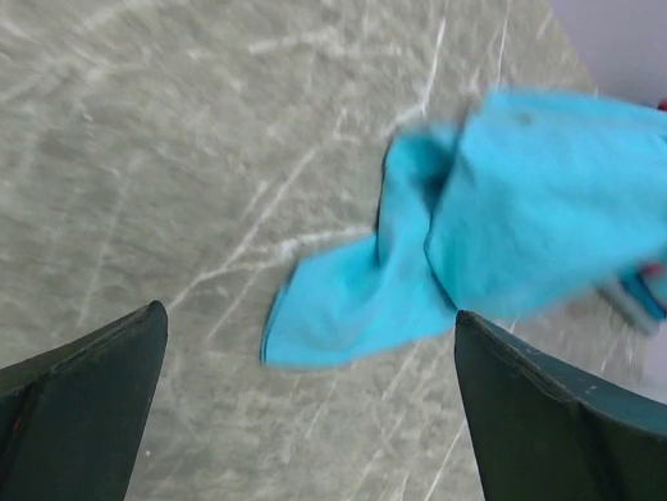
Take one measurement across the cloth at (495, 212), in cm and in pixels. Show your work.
Actual span: about 16.8 cm
Edges: (477, 113), (514, 316)
Span in the image = sqrt((514 - 477)^2 + (316 - 113)^2) = 206 px
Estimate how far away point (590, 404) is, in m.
0.078
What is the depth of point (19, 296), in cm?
23.5
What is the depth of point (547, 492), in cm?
8.6
